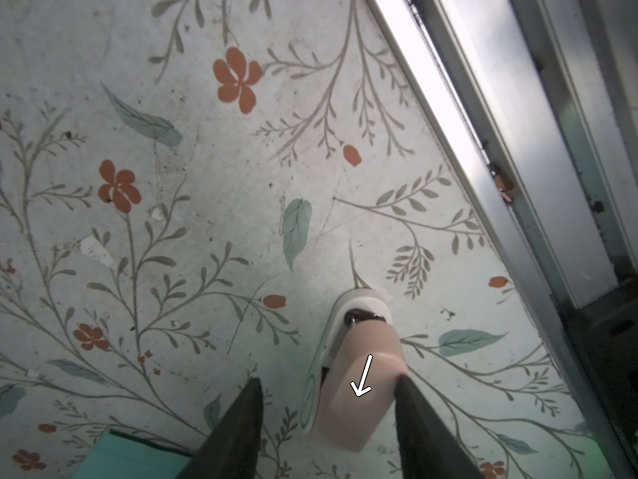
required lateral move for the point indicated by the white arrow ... Right
